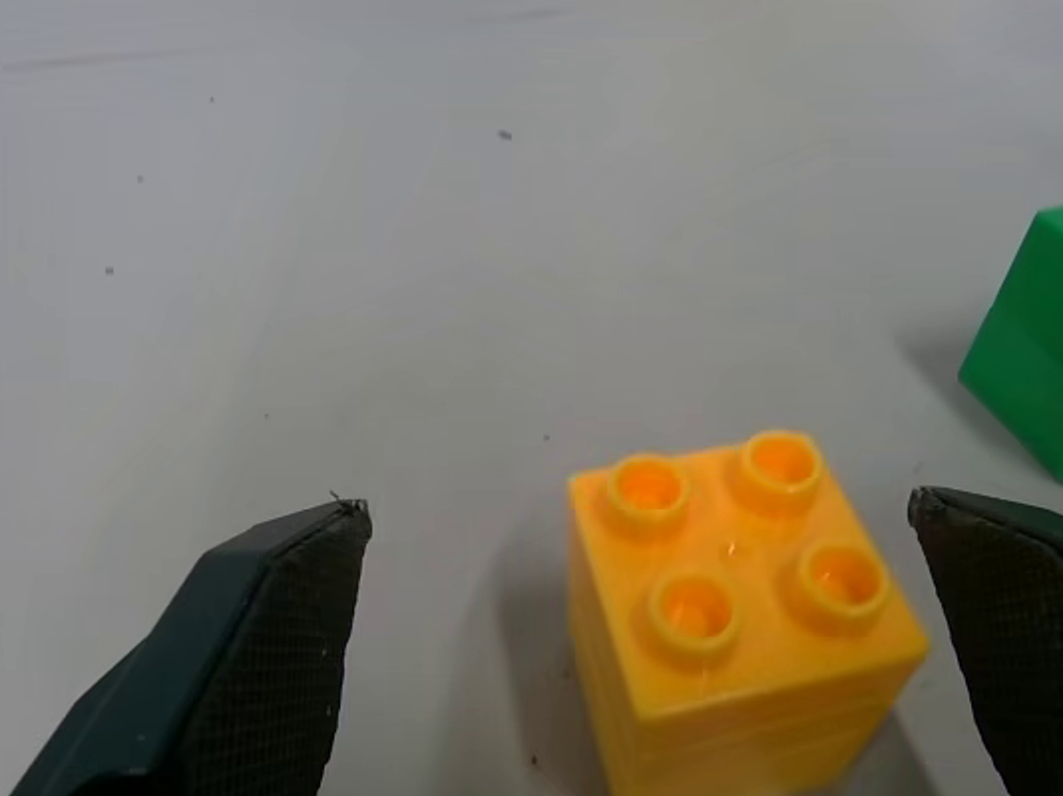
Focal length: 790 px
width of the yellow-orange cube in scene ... 42 millimetres
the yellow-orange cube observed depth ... 89 millimetres
